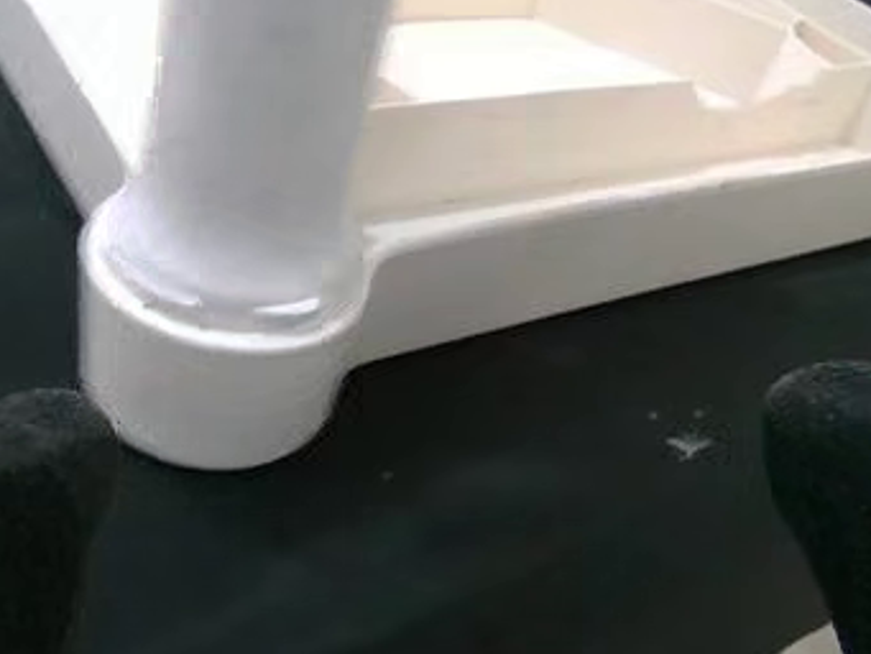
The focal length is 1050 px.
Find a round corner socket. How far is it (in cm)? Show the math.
Pixel: (200, 397)
Opposite edges: (82, 326), (333, 397)
Apparent span = √((333 - 82)² + (397 - 326)²) = 261 px
Actual span ≈ 5.1 cm
Depth = focal length · actual span / apparent span = 1050 · 5.1 / 261 = 20.5 cm
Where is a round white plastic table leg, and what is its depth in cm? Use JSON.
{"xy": [223, 261], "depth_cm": 19.4}
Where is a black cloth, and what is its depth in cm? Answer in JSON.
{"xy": [358, 645], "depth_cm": 19.4}
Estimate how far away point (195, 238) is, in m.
0.19
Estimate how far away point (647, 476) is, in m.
0.24
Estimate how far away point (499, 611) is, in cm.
20.8
